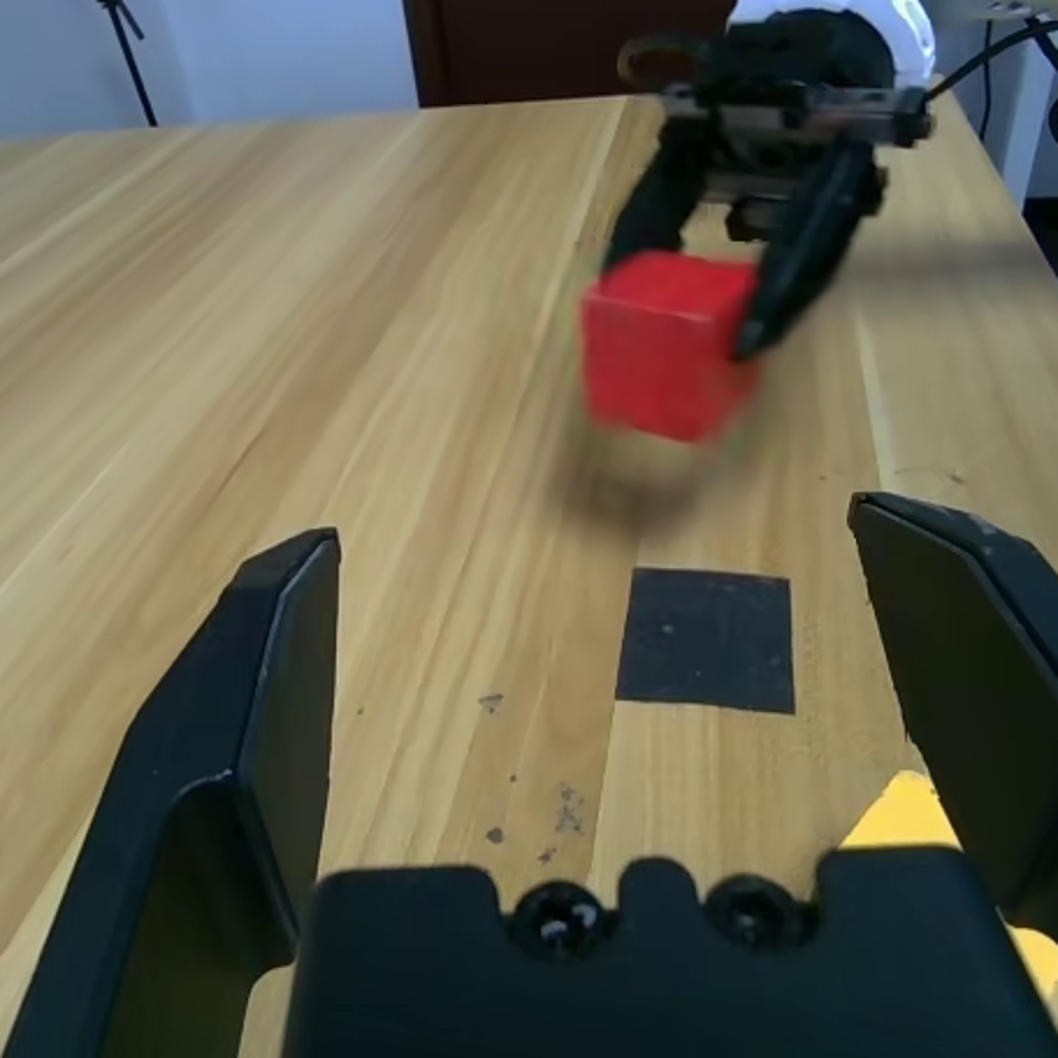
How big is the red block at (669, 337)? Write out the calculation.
Actual size ~ 5.4 cm
Edges: (669, 254), (669, 437)
Size in pixels = 437 - 254 = 183 px
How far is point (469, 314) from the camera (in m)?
0.449
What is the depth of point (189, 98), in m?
1.989
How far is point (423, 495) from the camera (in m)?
0.342
